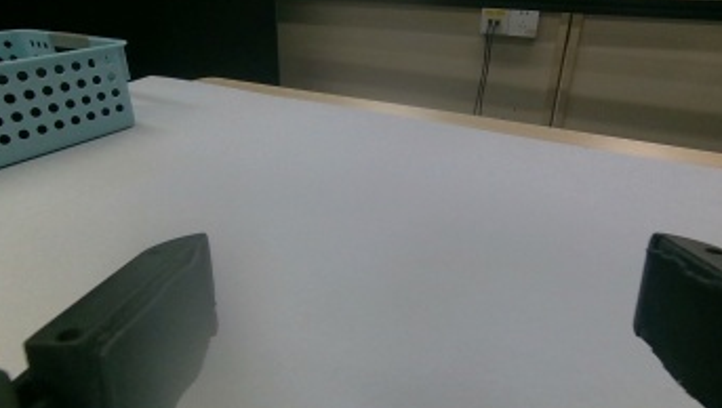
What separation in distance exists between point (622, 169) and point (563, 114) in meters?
1.22

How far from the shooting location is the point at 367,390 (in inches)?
7.59

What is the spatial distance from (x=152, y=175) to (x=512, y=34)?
4.323 feet

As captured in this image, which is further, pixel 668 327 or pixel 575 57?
pixel 575 57

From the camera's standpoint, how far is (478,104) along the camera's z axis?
5.144 feet

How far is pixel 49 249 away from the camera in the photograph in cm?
29.5

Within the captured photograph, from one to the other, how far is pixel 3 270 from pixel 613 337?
0.34 metres

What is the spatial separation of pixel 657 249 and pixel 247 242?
0.25 m

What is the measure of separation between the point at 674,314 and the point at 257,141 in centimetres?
40.6

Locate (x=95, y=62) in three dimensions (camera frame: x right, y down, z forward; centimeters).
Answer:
(-24.7, -13.2, 44.1)

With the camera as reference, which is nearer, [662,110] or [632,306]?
[632,306]

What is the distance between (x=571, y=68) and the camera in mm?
1405

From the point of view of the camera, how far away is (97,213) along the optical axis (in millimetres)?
333

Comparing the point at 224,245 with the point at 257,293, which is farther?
the point at 224,245

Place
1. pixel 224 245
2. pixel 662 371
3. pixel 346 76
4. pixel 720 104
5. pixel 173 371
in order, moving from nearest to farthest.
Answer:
pixel 173 371, pixel 662 371, pixel 224 245, pixel 720 104, pixel 346 76

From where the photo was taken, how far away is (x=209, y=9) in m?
1.31

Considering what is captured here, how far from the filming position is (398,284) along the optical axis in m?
0.25

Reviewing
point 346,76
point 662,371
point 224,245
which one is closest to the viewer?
point 662,371

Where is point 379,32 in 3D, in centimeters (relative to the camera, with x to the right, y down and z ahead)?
(6.8, -59.4, 160.4)

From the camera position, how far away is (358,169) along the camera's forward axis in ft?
1.27

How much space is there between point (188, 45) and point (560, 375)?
53.56 inches

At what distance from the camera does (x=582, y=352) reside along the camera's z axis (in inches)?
8.06

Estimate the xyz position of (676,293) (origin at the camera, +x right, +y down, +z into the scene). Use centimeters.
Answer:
(5.8, 1.6, 8.0)
